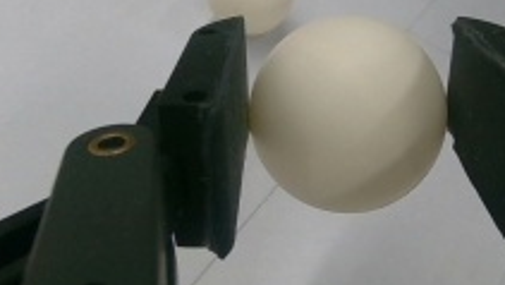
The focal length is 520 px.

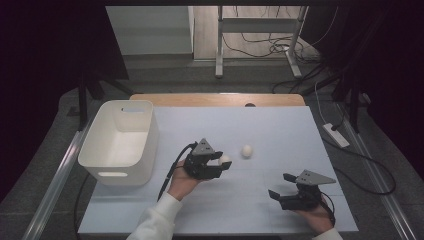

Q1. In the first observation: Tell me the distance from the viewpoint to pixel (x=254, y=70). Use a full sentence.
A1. The estimated depth of pixel (x=254, y=70) from the camera is 241 mm.

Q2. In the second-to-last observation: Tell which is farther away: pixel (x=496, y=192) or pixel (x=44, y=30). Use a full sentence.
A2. Seen from the camera, of pixel (x=496, y=192) and pixel (x=44, y=30) the further one is pixel (x=44, y=30).

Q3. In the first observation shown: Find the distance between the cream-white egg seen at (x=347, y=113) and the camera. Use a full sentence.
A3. The cream-white egg seen at (x=347, y=113) is at a depth of 94 mm.

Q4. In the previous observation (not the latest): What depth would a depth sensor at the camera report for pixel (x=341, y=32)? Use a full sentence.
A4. Relative to the camera, pixel (x=341, y=32) sits at a depth of 101 mm.

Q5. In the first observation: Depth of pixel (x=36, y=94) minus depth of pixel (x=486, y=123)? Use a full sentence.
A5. From the viewpoint, pixel (x=36, y=94) is farther than pixel (x=486, y=123) by approximately 138 mm.

